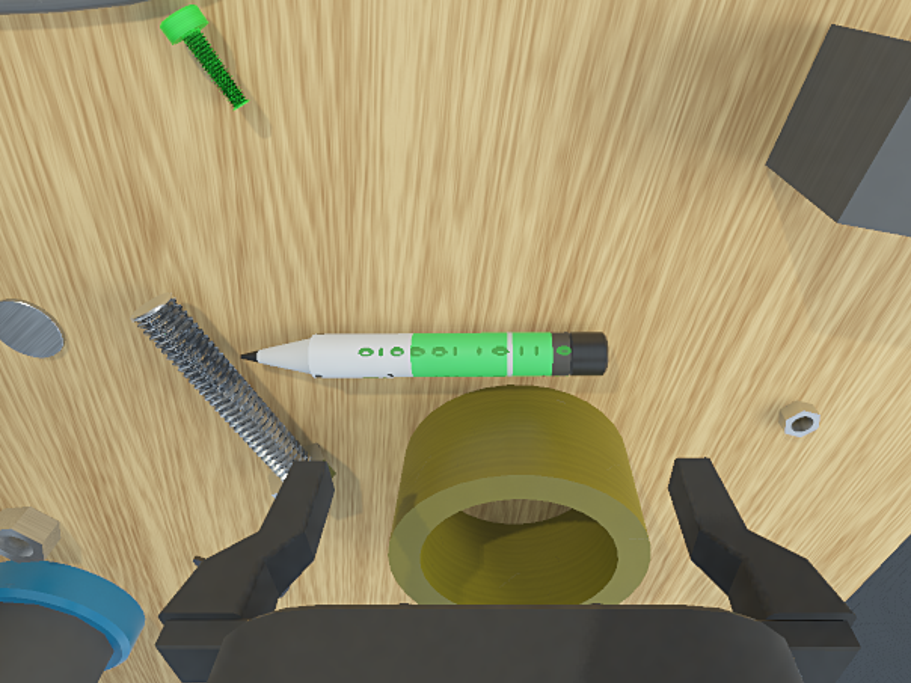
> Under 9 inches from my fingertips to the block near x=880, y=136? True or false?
true
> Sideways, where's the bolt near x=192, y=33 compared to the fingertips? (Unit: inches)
left 3 inches
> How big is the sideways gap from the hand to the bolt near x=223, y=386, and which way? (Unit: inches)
left 4 inches
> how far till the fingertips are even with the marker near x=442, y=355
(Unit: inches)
2 inches
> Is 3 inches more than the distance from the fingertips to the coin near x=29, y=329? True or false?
false
